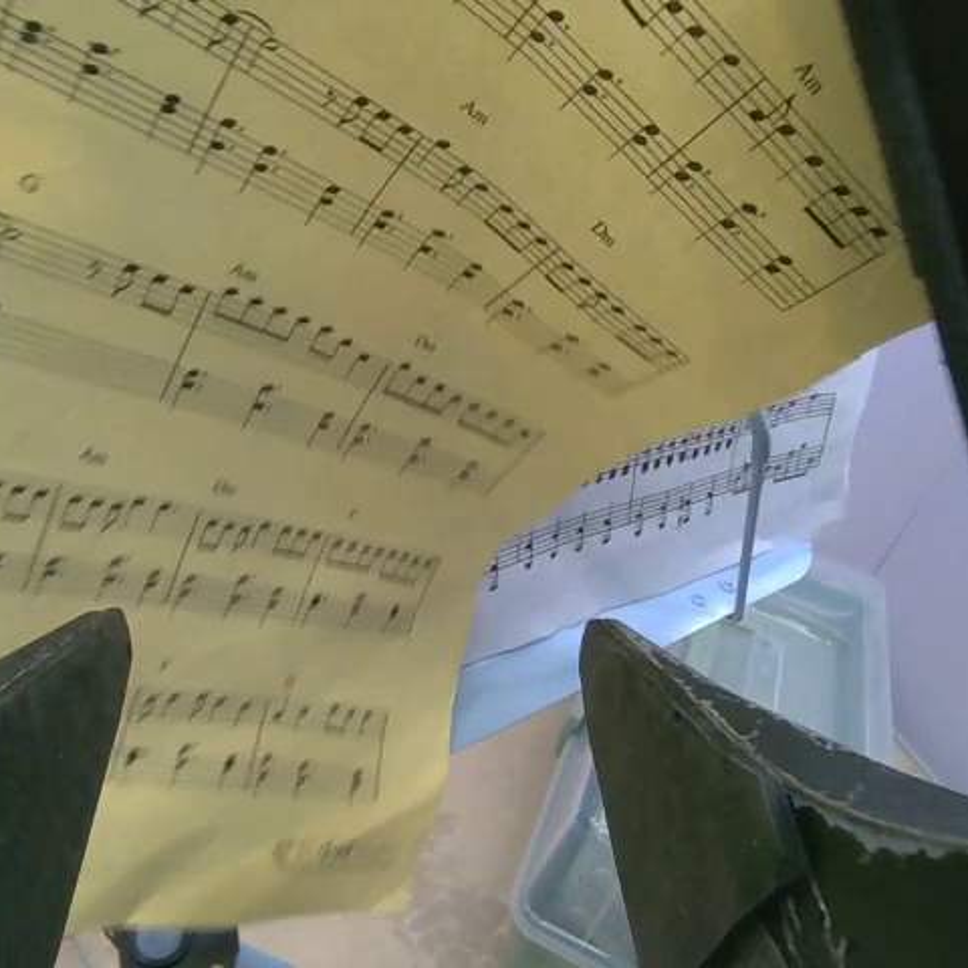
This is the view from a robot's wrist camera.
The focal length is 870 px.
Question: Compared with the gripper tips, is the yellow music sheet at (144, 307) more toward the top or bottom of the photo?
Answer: top

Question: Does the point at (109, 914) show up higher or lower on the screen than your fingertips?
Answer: lower

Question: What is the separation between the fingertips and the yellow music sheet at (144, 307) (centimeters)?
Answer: approx 6.6 centimeters

